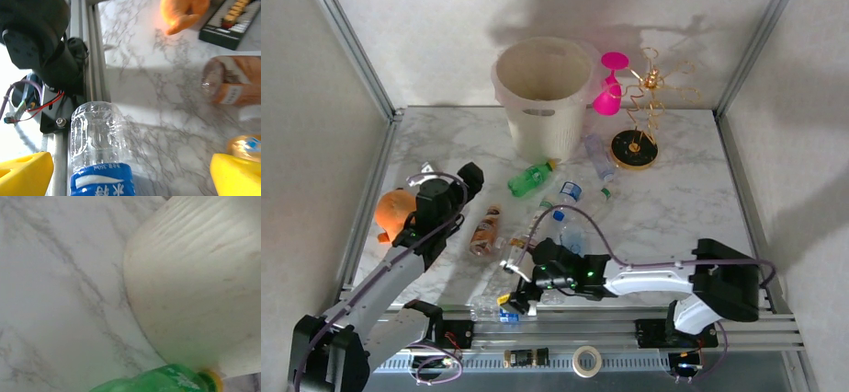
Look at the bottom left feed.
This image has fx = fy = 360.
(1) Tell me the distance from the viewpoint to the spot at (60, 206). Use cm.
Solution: ~38.3 cm.
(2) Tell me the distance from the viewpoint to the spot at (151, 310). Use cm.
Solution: ~37.7 cm.
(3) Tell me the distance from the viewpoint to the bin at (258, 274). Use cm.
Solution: ~29.3 cm.
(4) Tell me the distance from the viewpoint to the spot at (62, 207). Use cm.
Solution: ~38.5 cm.
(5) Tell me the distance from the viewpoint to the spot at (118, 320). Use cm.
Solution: ~37.7 cm.
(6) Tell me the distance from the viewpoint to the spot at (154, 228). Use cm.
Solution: ~38.9 cm.
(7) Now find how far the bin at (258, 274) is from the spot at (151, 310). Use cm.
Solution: ~12.1 cm.
